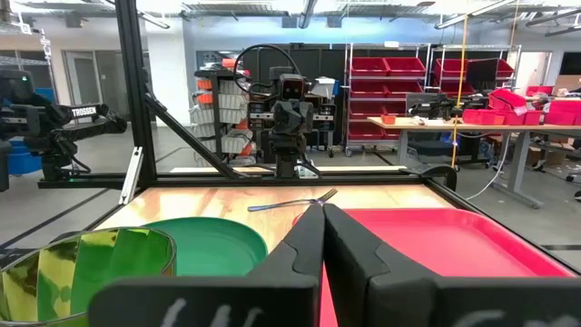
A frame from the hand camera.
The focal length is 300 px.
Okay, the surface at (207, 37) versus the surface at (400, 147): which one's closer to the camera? the surface at (400, 147)
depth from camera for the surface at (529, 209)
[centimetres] 258 centimetres
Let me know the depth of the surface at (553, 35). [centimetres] 467 centimetres
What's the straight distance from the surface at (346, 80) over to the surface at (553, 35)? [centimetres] 360 centimetres
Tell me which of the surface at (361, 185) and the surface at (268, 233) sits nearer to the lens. the surface at (268, 233)
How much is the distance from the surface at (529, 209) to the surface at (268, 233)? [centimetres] 298 centimetres
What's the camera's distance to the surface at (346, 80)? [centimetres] 403 centimetres
